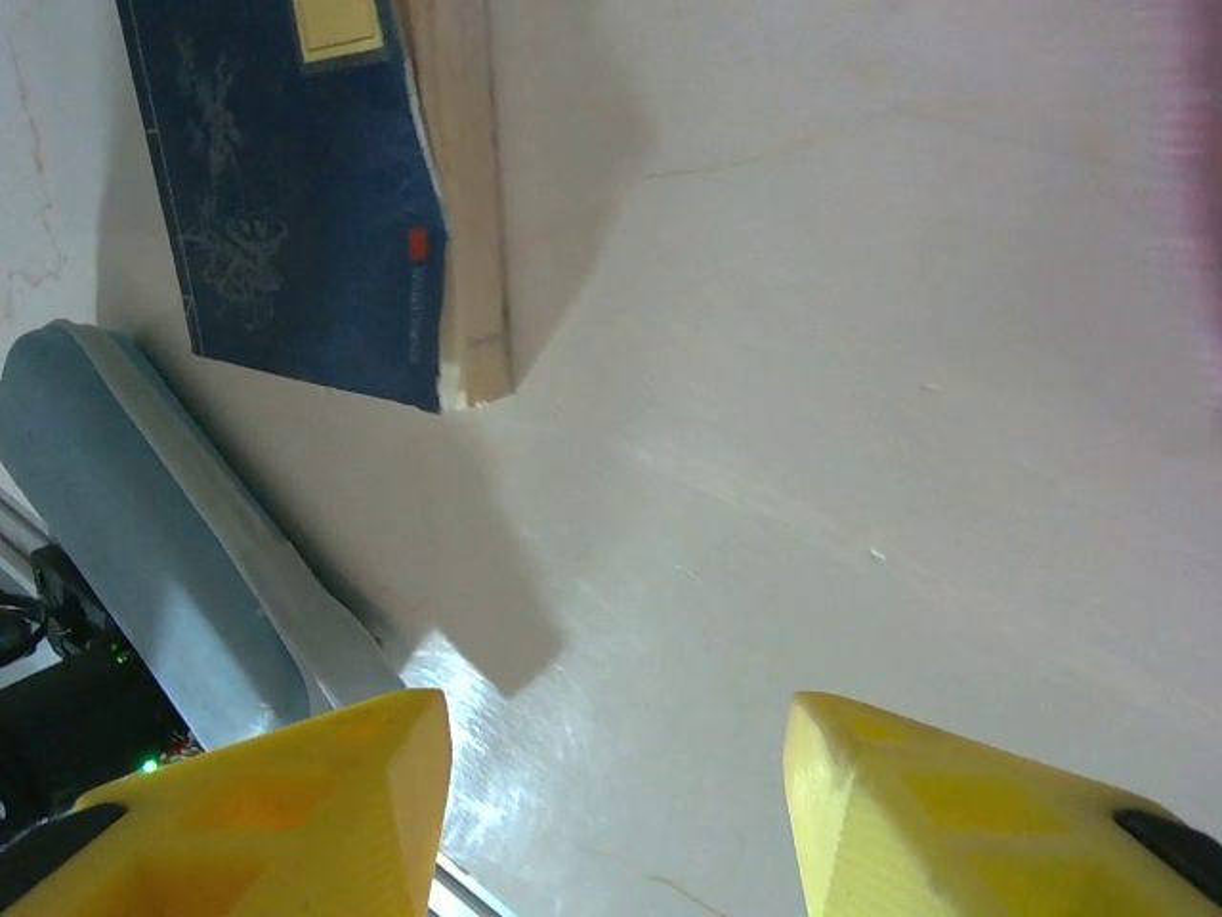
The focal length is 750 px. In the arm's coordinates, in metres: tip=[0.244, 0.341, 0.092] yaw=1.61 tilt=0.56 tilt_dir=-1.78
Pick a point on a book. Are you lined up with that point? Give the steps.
Book: pixel (285, 193)
Spot straight below the gripper: (810, 517)
Offset right in the image ≈ -0.141 m
Offset up in the image ≈ 0.063 m
Image right, in the arm's axes = (cos(yaw), sin(yaw)) = (cos(1.61), sin(1.61)) = (-0.039, 0.999)
Image up, in the arm's axes = (-sin(yaw), cos(yaw)) = (-0.999, -0.039)
Move = offset right × image right + offset up × image up = -0.141 × (-0.039, 0.999) + 0.063 × (-0.999, -0.039) = (-0.057, -0.143) m
Target = tip + move = (0.244, 0.341) + (-0.057, -0.143) = (0.187, 0.198) m
Distance to move = √((-0.057)² + (-0.143)²) = 0.154 m
Lined up (within 0.02 m)? 0.154 ≥ 0.02, so no
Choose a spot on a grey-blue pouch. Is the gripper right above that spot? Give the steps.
Grey-blue pouch: pixel (153, 535)
Spot straight below the gripper: (810, 517)
Offset right in the image ≈ -0.200 m
Offset up in the image ≈ -0.041 m
Image right, in the arm's axes = (cos(yaw), sin(yaw)) = (cos(1.61), sin(1.61)) = (-0.039, 0.999)
Image up, in the arm's axes = (-sin(yaw), cos(yaw)) = (-0.999, -0.039)
Move = offset right × image right + offset up × image up = -0.200 × (-0.039, 0.999) + (-0.041) × (-0.999, -0.039) = (0.049, -0.198) m
Target = tip + move = (0.244, 0.341) + (0.049, -0.198) = (0.293, 0.143) m
Distance to move = √(0.049² + (-0.198)²) = 0.204 m
Lined up (within 0.02 m)? 0.204 ≥ 0.02, so no
